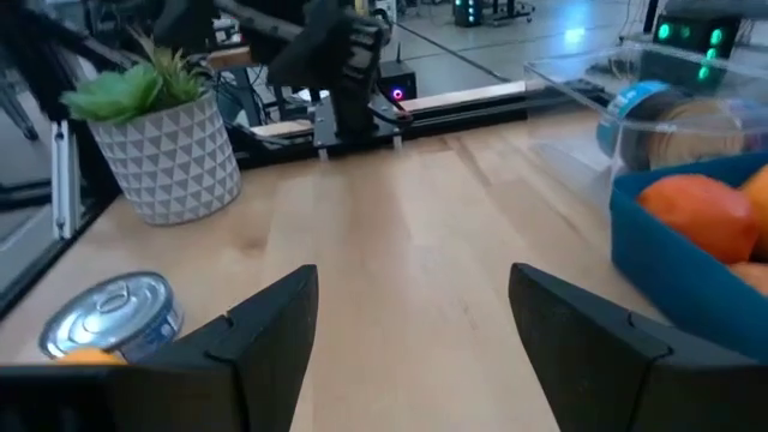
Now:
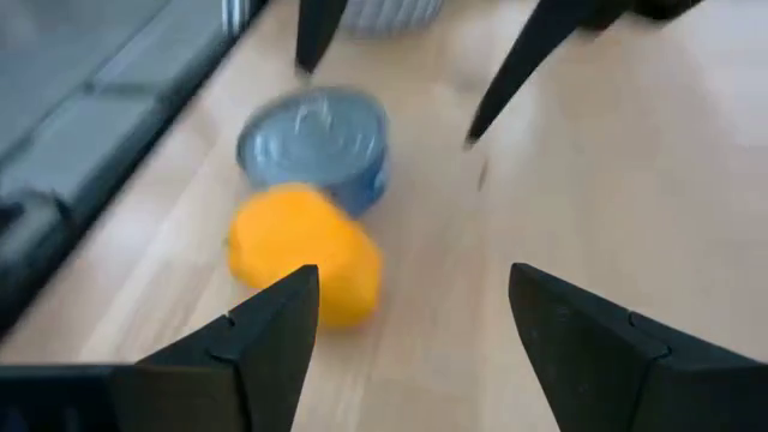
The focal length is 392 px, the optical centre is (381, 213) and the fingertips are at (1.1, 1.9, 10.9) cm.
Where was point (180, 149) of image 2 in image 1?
out of view
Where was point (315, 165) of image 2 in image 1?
[109, 331]
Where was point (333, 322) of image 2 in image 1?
out of view
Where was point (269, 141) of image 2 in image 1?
[70, 324]
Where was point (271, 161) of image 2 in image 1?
[69, 341]
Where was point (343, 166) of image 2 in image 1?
[132, 325]
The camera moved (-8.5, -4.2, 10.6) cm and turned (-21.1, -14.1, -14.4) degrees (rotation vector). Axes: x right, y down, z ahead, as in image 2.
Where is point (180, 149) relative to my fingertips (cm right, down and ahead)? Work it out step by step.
Same point in image 1: out of view, so can't triangulate
Depth by eye ≈ 27.8 cm
Right of the camera ≈ -14.4 cm
Down from the camera ≈ -4.6 cm
Offset = (right, down, depth) - fingertips = (-14.4, -4.6, 27.8) - (1.1, 1.9, 10.9) = (-15.5, -6.5, 16.9) cm
Would the fingertips close on that exact spot? no
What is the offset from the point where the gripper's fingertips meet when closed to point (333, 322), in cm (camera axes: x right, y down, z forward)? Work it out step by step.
Same point in image 1: out of view, so can't triangulate
Depth by eye ≈ 16.3 cm
Right of the camera = (x - centre x) × depth / focal length = (333 - 381) × 16.3 / 392 = -2.0 cm
Down from the camera = (y - centre y) × depth / focal length = (322 - 213) × 16.3 / 392 = 4.5 cm
Offset = (right, down, depth) - fingertips = (-2.0, 4.5, 16.3) - (1.1, 1.9, 10.9) = (-3.1, 2.6, 5.4) cm
Would the fingertips close on that exact spot? no
